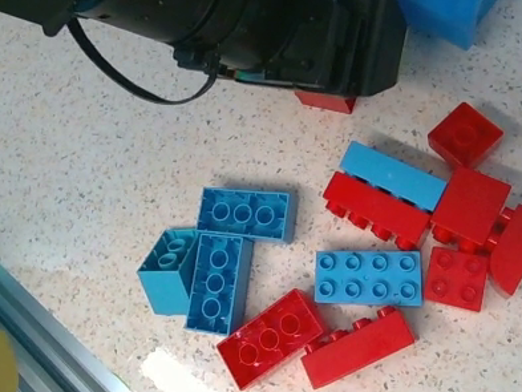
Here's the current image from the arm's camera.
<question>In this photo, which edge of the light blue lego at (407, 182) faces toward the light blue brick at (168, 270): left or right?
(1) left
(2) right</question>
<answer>(1)</answer>
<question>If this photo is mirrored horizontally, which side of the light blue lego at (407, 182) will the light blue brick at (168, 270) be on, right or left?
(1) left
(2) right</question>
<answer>(2)</answer>
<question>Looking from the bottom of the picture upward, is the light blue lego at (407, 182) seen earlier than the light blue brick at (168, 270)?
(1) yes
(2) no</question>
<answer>(2)</answer>
